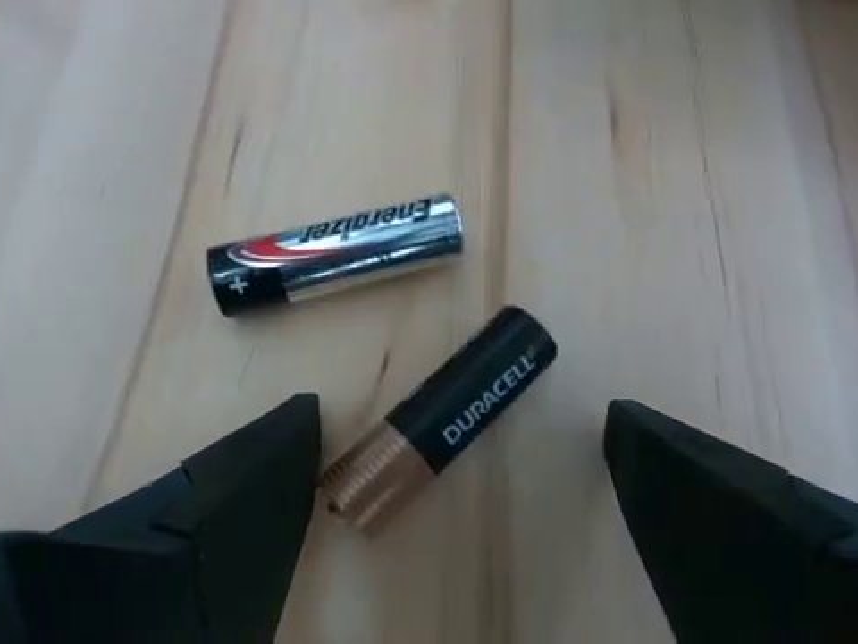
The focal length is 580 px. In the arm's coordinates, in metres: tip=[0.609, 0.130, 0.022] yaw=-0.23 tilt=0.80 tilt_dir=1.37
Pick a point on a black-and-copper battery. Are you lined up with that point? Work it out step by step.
Black-and-copper battery: at (437, 424)
Spot straight below the gripper: (468, 428)
Error right in the image ≈ -0.006 m
Error up in the image ≈ -0.001 m
Image right, in the arm's axes = (cos(yaw), sin(yaw)) = (cos(-0.23), sin(-0.23)) = (0.974, -0.228)
Image up, in the arm's axes = (-sin(yaw), cos(yaw)) = (0.228, 0.974)
Move = error right × image right + error up × image up = -0.006 × (0.974, -0.228) + (-0.001) × (0.228, 0.974) = (-0.006, 0.000) m
Goal = tip + move = (0.609, 0.130) + (-0.006, 0.000) = (0.603, 0.130) m
Distance to move = √((-0.006)² + 0.000²) = 0.006 m
Lined up (within 0.02 m)? 0.006 < 0.02, so yes
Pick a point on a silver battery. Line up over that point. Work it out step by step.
Silver battery: at (335, 253)
Spot straight below the gripper: (468, 428)
Error right in the image ≈ -0.025 m
Error up in the image ≈ 0.030 m
Image right, in the arm's axes = (cos(yaw), sin(yaw)) = (cos(-0.23), sin(-0.23)) = (0.974, -0.228)
Image up, in the arm's axes = (-sin(yaw), cos(yaw)) = (0.228, 0.974)
Move = error right × image right + error up × image up = -0.025 × (0.974, -0.228) + 0.030 × (0.228, 0.974) = (-0.018, 0.035) m
Goal = tip + move = (0.609, 0.130) + (-0.018, 0.035) = (0.591, 0.165) m
Distance to move = √((-0.018)² + 0.035²) = 0.039 m
Lined up before the move (within 0.02 m)? 0.039 ≥ 0.02, so no
